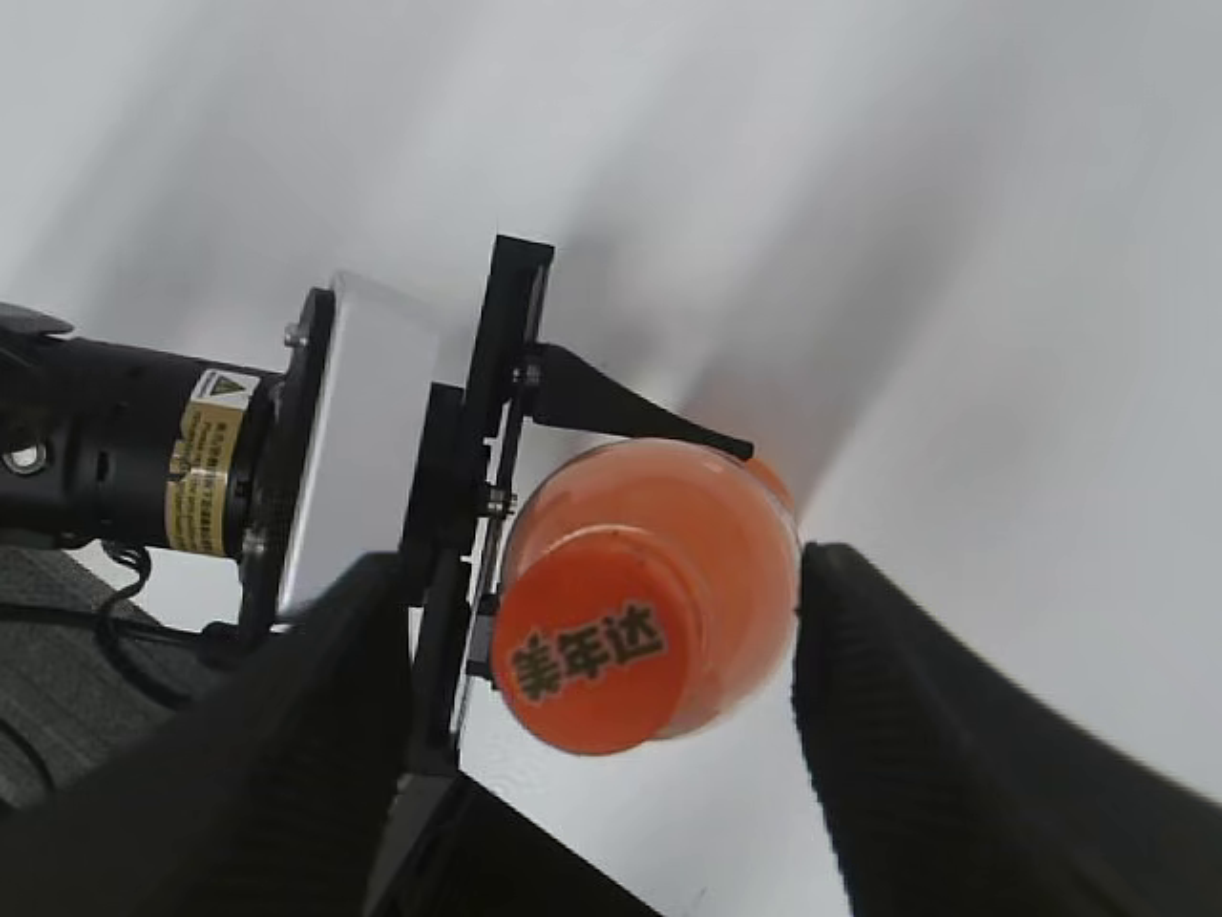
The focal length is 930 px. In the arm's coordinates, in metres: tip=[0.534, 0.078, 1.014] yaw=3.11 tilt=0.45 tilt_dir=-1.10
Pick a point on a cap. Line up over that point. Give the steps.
Cap: at (594, 642)
Spot straight below the gripper: (620, 603)
Offset right in the image ≈ -0.003 m
Offset up in the image ≈ -0.006 m
Image right, in the arm's axes = (cos(yaw), sin(yaw)) = (cos(3.11), sin(3.11)) = (-1.000, 0.032)
Image up, in the arm's axes = (-sin(yaw), cos(yaw)) = (-0.032, -1.000)
Move = offset right * image right + offset up * image up = -0.003 * (-1.000, 0.032) + (-0.006) * (-0.032, -1.000) = (0.003, 0.006) m
New position = tip + move = (0.534, 0.078) + (0.003, 0.006) = (0.537, 0.084) m
Distance to move = sqrt(0.003^2 + 0.006^2) = 0.007 m
Lined up before the move (within 0.02 m)? 0.007 < 0.02, so yes
